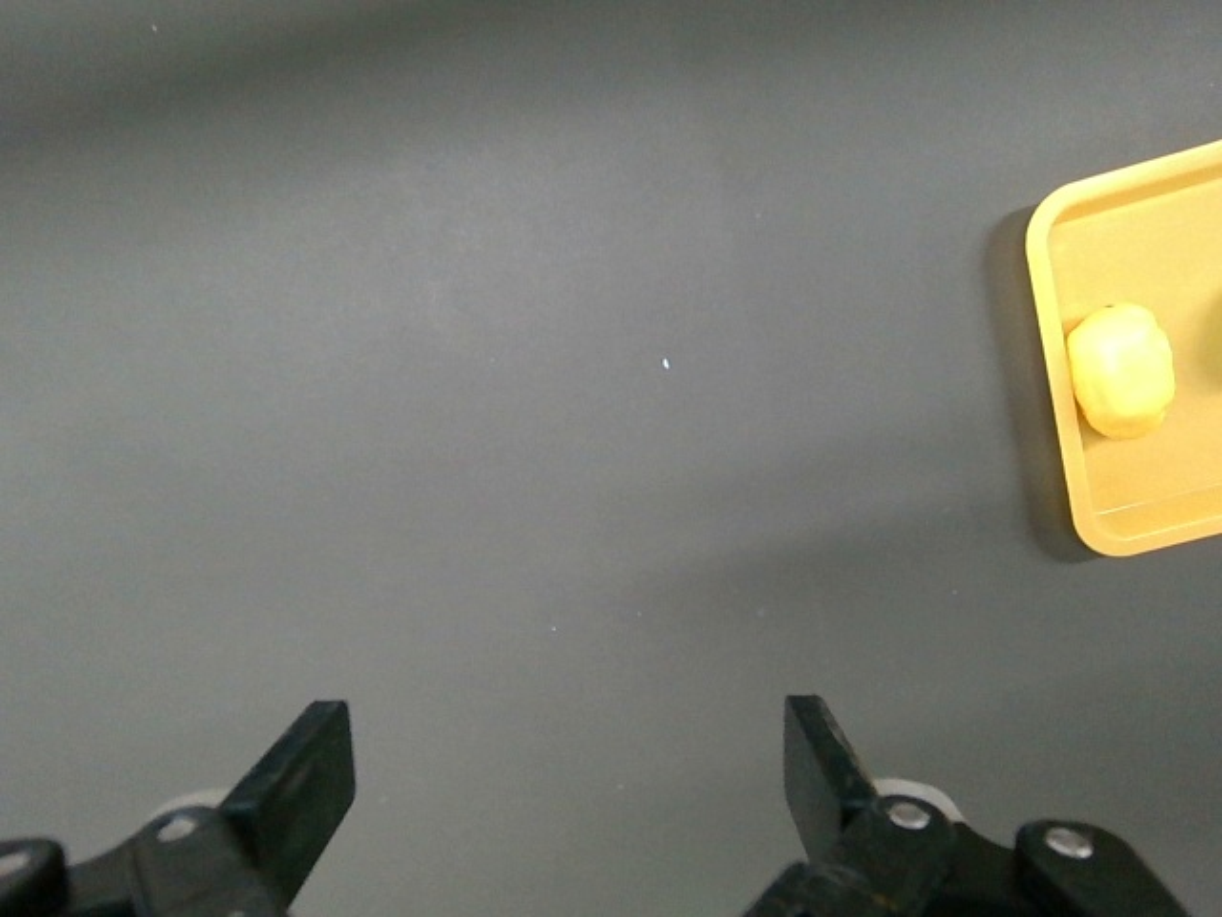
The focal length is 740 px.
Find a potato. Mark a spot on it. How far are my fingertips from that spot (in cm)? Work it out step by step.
Where the fingertips would meet: pixel (570, 746), depth ≈ 16.4 cm
Potato: pixel (1121, 373), depth ≈ 47.9 cm
Forward = object depth - fingertip depth = 47.9 - 16.4 = 31.5 cm
Right of the fingertips ≈ 34.0 cm
Down from the fingertips ≈ -12.3 cm
Distance = sqrt(forward^2 + right^2 + down^2) = sqrt(31.5^2 + 34.0^2 + (-12.3)^2) = 48.0 cm
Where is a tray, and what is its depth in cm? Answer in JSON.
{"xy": [1146, 526], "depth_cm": 53.0}
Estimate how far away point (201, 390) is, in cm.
54.6
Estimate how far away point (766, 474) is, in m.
0.55
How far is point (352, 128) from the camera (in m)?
0.51
